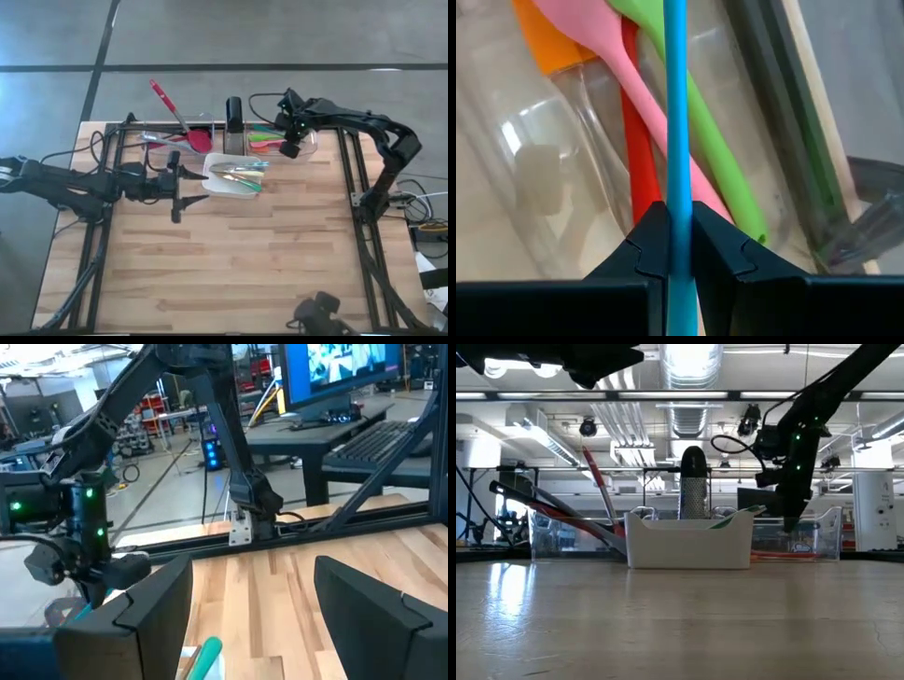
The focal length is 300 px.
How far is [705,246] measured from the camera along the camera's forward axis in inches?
3.13

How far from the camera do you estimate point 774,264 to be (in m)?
0.066

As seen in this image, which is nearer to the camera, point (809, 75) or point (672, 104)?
point (672, 104)

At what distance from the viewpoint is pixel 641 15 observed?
5.86 inches

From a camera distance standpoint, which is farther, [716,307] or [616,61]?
[616,61]

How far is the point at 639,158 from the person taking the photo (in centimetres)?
16.1

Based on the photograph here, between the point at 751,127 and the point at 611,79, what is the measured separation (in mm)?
86

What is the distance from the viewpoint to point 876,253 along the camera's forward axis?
0.175 metres

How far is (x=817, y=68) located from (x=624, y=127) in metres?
0.116

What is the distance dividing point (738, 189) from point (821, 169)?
0.050 meters

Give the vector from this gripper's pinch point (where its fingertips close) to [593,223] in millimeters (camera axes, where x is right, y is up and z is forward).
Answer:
(-50, -14, 58)

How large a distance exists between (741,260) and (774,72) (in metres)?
0.128

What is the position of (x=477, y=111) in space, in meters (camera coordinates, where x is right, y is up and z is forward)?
(-0.103, 0.029, 0.145)

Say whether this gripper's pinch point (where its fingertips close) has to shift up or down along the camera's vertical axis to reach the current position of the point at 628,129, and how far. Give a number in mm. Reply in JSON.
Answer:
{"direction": "up", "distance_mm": 38}

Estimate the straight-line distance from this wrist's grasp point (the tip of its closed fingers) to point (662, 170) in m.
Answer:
0.060

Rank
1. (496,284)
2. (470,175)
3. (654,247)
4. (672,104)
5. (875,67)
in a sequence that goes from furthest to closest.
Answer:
1. (875,67)
2. (470,175)
3. (672,104)
4. (654,247)
5. (496,284)

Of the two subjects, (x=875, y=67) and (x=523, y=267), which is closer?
(x=523, y=267)

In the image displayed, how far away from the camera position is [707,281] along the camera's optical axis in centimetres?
8.0

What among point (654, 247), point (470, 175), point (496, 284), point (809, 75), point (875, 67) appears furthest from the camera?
point (875, 67)

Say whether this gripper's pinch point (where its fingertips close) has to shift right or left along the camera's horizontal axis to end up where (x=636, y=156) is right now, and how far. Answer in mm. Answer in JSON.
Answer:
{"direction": "left", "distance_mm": 24}

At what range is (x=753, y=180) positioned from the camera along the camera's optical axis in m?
0.189

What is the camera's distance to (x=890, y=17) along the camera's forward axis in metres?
0.199

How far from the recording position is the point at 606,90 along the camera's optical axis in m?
0.160

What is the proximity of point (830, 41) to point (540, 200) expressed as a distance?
0.626ft

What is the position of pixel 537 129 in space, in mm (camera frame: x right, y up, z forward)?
(-75, 20, 154)

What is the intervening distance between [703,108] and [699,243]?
0.328 ft

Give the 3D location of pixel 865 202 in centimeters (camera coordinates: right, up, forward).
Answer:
(10.8, -2.0, 18.6)
